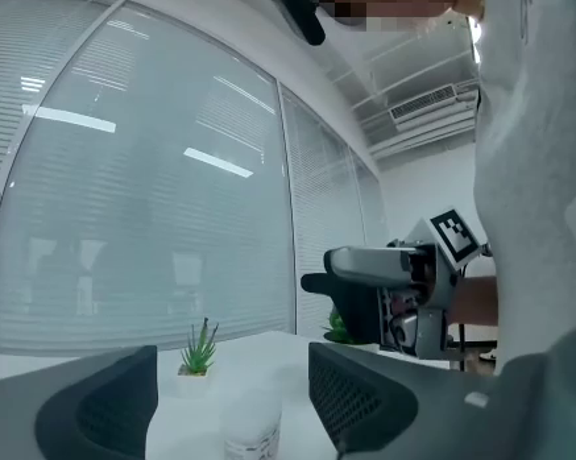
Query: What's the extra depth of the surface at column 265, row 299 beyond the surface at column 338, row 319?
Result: 0.396 metres
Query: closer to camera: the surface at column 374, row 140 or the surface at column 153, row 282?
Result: the surface at column 153, row 282
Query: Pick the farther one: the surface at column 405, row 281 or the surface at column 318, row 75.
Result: the surface at column 318, row 75
